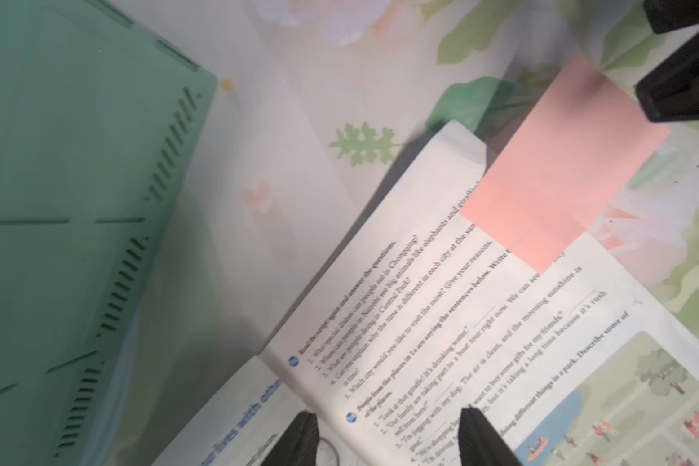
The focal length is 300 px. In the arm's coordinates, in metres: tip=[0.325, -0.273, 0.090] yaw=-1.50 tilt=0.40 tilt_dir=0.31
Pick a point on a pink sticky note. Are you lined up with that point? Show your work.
Pink sticky note: pixel (573, 189)
Where the gripper would land: (406, 318)
Gap right in the picture ≈ 0.083 m
Gap up in the picture ≈ 0.064 m
Picture right, in the arm's axes = (cos(yaw), sin(yaw)) = (cos(-1.50), sin(-1.50)) = (0.071, -0.997)
Picture up, in the arm's axes = (-sin(yaw), cos(yaw)) = (0.997, 0.071)
Move = gap right * picture right + gap up * picture up = 0.083 * (0.071, -0.997) + 0.064 * (0.997, 0.071) = (0.070, -0.078) m
Target = tip + move = (0.325, -0.273) + (0.070, -0.078) = (0.395, -0.351) m
Length of the move = sqrt(0.070^2 + (-0.078)^2) = 0.105 m
Lined up (within 0.02 m)? 0.105 >= 0.02, so no
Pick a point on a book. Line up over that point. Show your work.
Book: pixel (429, 328)
Where the gripper would land: (406, 318)
Gap right in the picture ≈ 0.013 m
Gap up in the picture ≈ -0.005 m
Picture right, in the arm's axes = (cos(yaw), sin(yaw)) = (cos(-1.50), sin(-1.50)) = (0.071, -0.997)
Picture up, in the arm's axes = (-sin(yaw), cos(yaw)) = (0.997, 0.071)
Move = gap right * picture right + gap up * picture up = 0.013 * (0.071, -0.997) + (-0.005) * (0.997, 0.071) = (-0.004, -0.013) m
Target = tip + move = (0.325, -0.273) + (-0.004, -0.013) = (0.321, -0.286) m
Length of the move = sqrt((-0.004)^2 + (-0.013)^2) = 0.014 m
Lined up before moving (within 0.02 m)? 0.014 < 0.02, so yes
